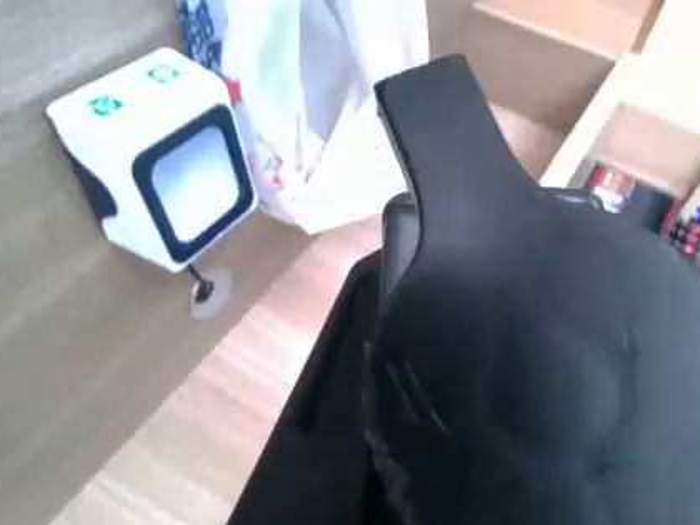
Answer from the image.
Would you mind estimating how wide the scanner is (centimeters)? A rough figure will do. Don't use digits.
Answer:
Eleven centimetres
